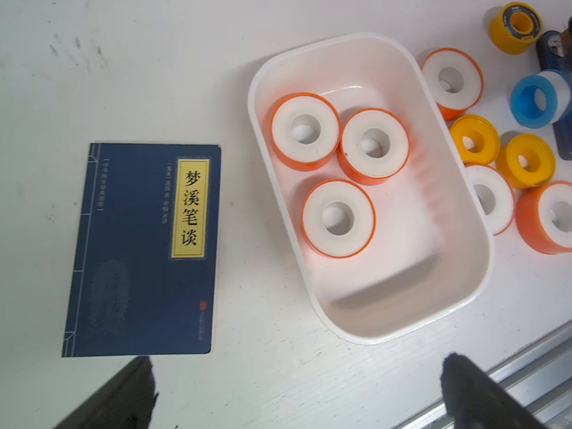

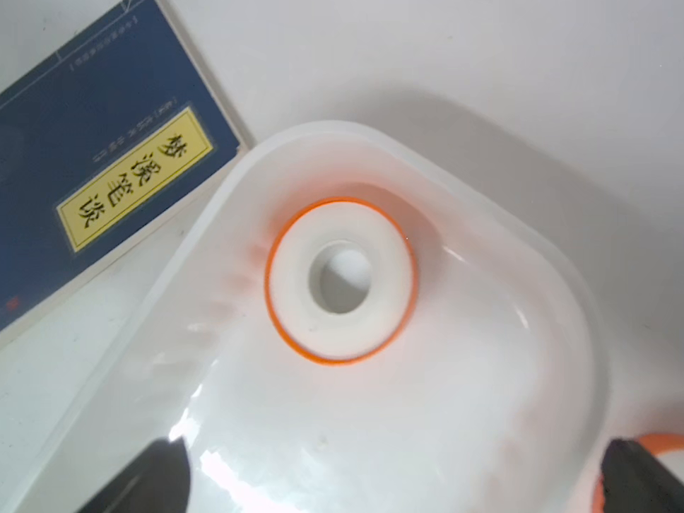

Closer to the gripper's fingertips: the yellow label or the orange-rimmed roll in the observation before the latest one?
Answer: The yellow label.
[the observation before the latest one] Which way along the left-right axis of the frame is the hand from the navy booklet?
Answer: Right.
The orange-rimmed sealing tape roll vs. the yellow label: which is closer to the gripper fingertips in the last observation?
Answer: The orange-rimmed sealing tape roll.
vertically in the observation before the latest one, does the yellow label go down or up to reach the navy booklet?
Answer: Down.
